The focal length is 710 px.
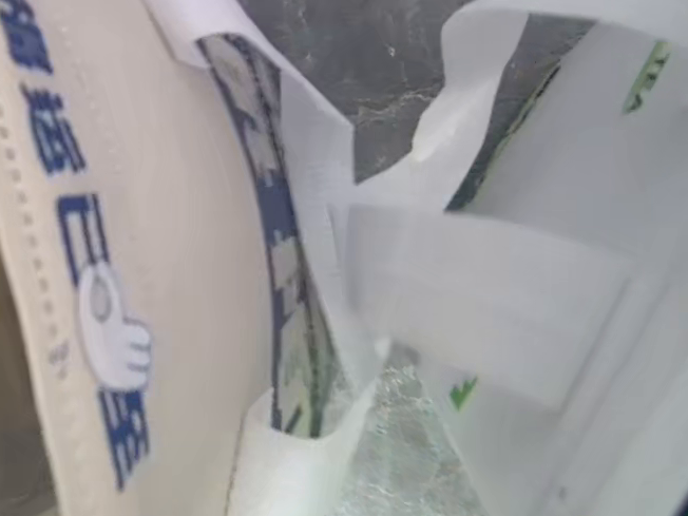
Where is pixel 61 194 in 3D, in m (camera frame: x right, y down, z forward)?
(-0.029, -0.006, 0.070)

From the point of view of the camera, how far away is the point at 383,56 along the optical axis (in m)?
0.364

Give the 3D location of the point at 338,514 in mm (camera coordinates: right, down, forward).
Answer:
(-7, 115, 370)

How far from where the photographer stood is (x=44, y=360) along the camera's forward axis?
0.064m

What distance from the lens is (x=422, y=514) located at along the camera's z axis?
0.370 m

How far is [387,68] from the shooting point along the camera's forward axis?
364 mm

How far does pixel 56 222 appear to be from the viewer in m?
0.068

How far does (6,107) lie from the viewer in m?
0.064

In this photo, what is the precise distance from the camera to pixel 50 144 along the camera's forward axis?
2.76 inches

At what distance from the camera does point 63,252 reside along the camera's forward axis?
6.9cm

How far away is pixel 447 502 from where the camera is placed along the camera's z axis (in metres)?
0.369
